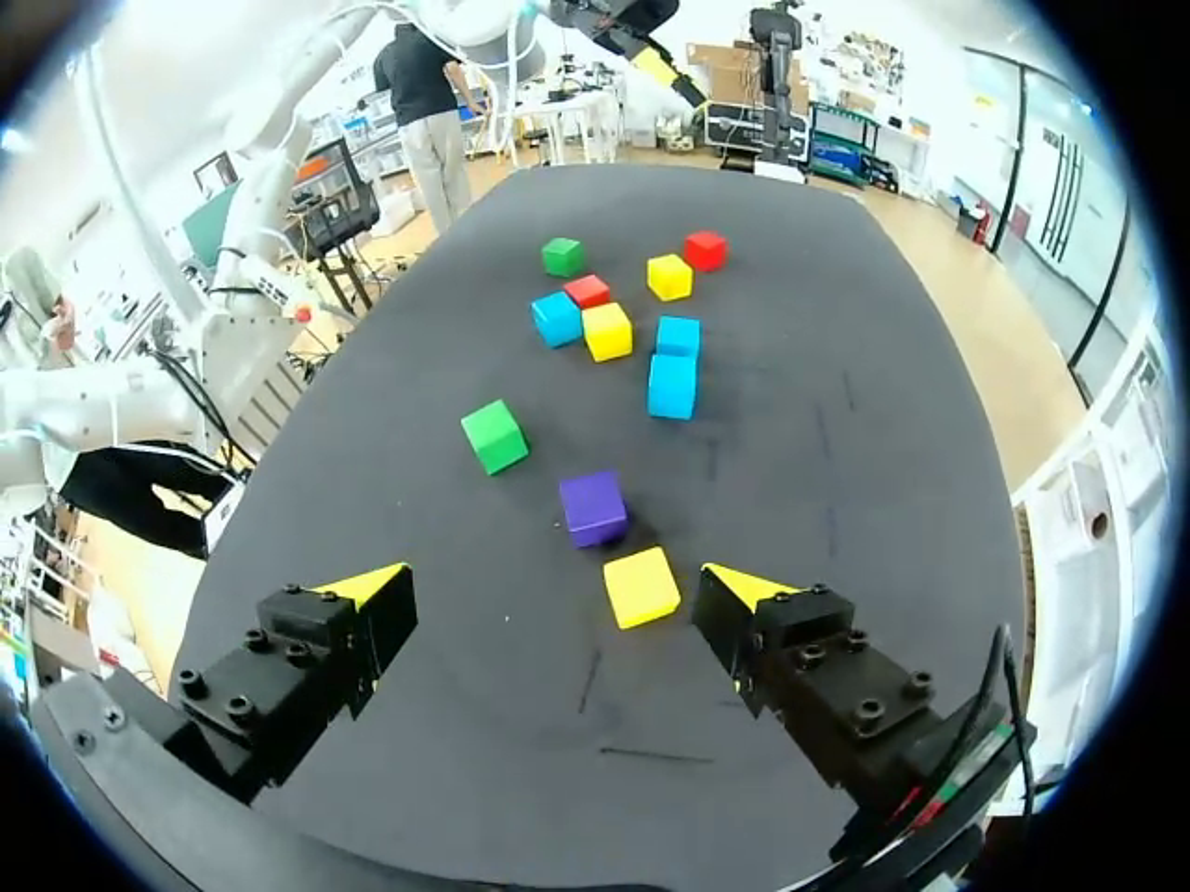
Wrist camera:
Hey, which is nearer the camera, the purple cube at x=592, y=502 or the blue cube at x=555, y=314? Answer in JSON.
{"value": "purple cube"}
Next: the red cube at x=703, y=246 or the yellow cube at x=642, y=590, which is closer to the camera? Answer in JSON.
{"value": "yellow cube"}
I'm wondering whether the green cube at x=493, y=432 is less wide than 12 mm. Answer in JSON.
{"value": false}
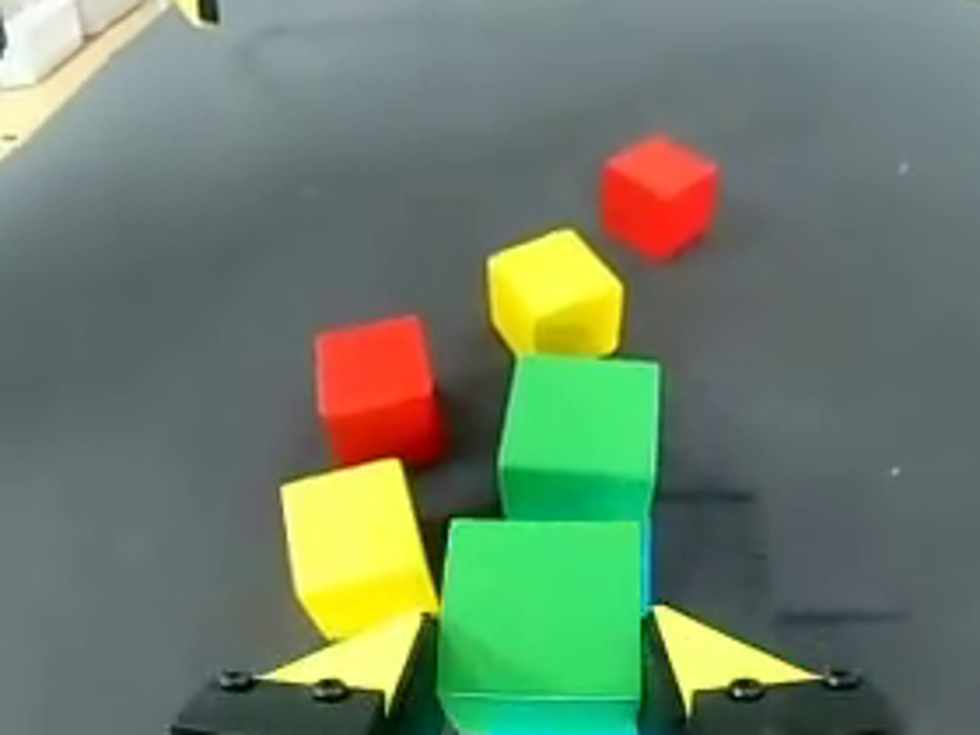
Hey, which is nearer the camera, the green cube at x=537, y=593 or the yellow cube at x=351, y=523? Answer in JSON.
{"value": "green cube"}
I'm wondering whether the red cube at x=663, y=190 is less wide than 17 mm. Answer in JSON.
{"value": false}
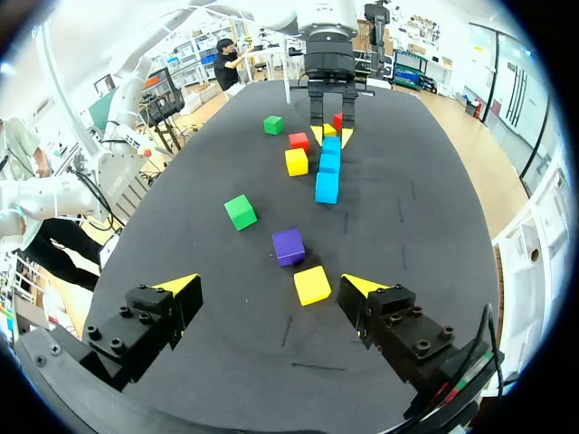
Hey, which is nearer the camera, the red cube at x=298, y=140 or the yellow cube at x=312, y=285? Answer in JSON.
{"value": "yellow cube"}
